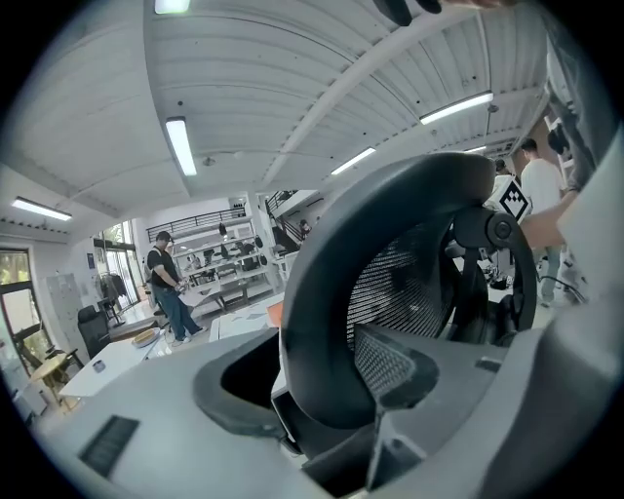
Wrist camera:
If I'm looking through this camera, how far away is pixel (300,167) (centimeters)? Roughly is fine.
Its depth is about 339 centimeters.

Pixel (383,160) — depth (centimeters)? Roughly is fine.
Around 373 centimeters.

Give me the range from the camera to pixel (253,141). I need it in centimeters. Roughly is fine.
That's 204 centimeters.

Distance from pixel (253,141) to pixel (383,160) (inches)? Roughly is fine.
I get 143 inches.

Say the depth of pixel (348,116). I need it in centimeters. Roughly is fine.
184 centimeters from the camera.

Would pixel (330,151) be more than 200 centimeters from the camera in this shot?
Yes.

